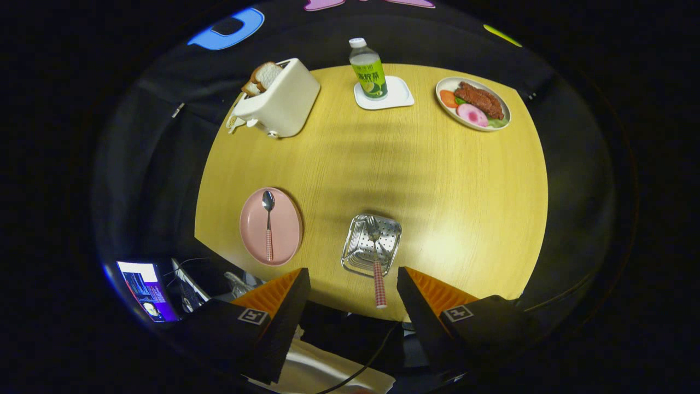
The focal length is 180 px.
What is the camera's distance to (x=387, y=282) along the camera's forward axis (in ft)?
1.034

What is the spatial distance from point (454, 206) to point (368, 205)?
0.169 m

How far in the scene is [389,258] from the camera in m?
0.307

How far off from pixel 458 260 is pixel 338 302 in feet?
0.880

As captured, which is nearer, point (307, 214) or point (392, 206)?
point (392, 206)

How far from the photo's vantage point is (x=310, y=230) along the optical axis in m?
0.373

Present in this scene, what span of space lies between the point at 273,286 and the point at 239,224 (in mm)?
429

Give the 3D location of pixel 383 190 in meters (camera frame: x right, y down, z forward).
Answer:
(0.056, -0.032, 0.344)

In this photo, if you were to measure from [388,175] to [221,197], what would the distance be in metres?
0.527

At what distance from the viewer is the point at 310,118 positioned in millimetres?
425

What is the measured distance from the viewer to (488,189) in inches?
11.28

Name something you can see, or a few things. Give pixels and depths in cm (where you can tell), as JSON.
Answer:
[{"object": "shiny perforated cutlery holder", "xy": [358, 254]}, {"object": "lit screen", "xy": [146, 290]}, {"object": "white toaster", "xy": [284, 101], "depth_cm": 31.4}, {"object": "round yellow table", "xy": [437, 180], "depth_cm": 31.9}, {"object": "spoon", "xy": [268, 221], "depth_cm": 40.2}, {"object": "green-labelled bottle", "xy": [367, 68]}]

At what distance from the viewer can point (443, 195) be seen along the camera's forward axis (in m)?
0.312

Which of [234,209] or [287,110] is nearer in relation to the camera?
[287,110]

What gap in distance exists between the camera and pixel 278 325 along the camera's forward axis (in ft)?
0.213

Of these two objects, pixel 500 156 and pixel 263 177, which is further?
pixel 263 177

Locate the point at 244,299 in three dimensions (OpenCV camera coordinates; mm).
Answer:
(-71, 70, 83)

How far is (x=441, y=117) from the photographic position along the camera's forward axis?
1.090 feet
